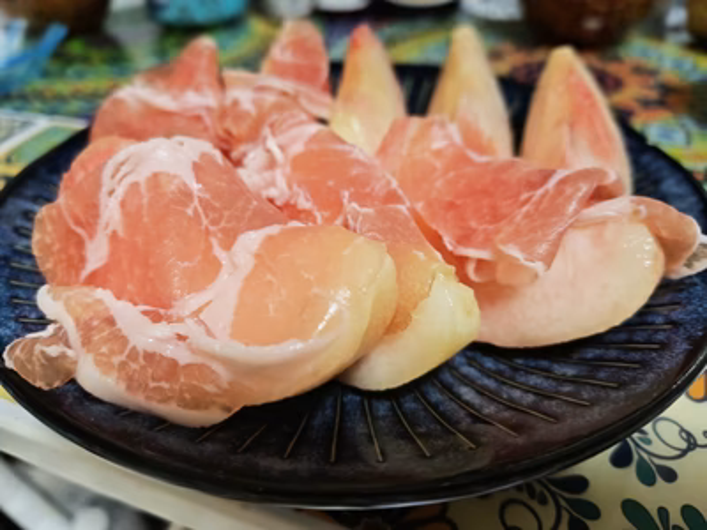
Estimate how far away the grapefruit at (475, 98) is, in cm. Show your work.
Edges: (457, 25), (506, 157)
Real span ≈ 6.4 cm
Apparent span = √((506 − 457)² + (157 − 25)²) = 141 px
Focal length ≈ 470 px
Depth = focal length × real span ÷ apparent span = 470 × 6.4 ÷ 141 = 21.3 cm
